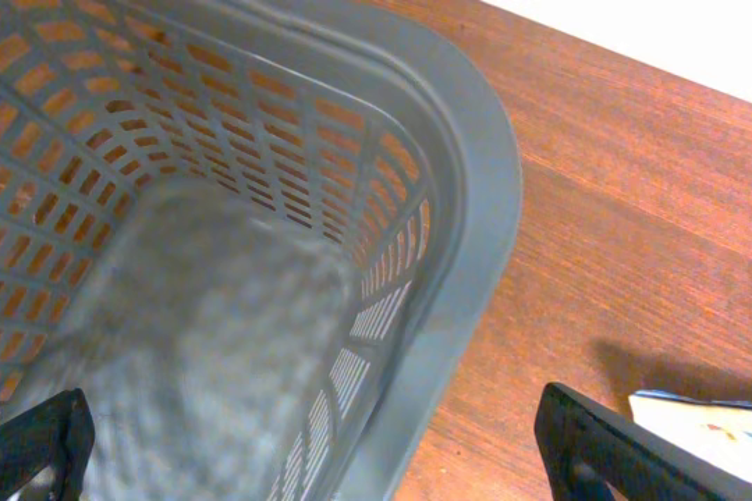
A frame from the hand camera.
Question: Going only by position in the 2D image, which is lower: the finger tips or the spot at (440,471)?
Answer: The spot at (440,471) is lower in the 2D image.

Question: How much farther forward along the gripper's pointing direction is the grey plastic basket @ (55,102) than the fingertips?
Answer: Estimated 0.239 meters.

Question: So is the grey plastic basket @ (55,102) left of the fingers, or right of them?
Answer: It's left for the grey plastic basket @ (55,102).

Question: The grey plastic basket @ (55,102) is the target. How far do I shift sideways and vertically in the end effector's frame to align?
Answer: It's 0.174 meters left and 0.030 meters up in the gripper's frame.

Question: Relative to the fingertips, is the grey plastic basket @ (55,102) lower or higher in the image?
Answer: The grey plastic basket @ (55,102) is higher in the image.

